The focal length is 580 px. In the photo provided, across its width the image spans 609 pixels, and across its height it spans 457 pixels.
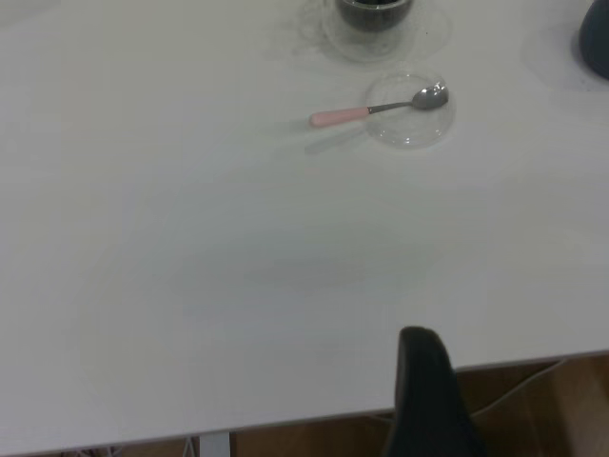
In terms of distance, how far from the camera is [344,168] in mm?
534

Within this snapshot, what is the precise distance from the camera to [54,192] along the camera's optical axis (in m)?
0.532

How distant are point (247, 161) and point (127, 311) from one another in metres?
0.171

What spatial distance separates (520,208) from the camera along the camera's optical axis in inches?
20.08

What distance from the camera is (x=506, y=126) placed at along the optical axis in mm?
548

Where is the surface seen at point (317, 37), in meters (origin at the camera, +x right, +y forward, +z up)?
(0.007, 0.603, 0.204)

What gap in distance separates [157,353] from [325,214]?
182 mm

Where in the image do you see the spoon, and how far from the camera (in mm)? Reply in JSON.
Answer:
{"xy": [381, 109], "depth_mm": 556}

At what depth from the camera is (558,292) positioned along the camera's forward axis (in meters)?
0.477

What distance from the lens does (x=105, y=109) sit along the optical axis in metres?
0.571

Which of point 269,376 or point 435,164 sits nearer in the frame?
point 269,376

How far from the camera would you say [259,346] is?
46.5cm

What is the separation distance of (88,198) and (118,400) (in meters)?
0.185

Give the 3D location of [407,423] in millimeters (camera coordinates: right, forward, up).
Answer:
(14, 86, -28)

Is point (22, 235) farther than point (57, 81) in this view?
No

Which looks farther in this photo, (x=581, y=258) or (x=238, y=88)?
(x=238, y=88)

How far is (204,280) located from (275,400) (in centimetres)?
11.7

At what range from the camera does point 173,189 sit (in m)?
0.529
